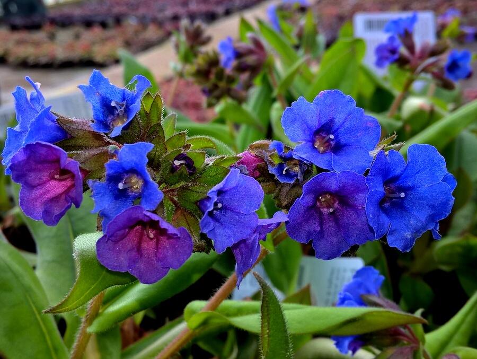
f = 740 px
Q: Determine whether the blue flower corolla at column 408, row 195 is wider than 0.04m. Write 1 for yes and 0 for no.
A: 0
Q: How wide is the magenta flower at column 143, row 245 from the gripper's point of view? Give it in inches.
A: 0.7in
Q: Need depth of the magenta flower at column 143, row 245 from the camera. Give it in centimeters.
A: 14.0cm
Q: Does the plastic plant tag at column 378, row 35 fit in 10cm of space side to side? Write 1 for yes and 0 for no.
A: 1
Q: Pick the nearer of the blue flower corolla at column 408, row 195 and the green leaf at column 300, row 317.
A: the blue flower corolla
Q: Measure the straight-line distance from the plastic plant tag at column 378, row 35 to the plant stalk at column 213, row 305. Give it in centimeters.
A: 23.0cm
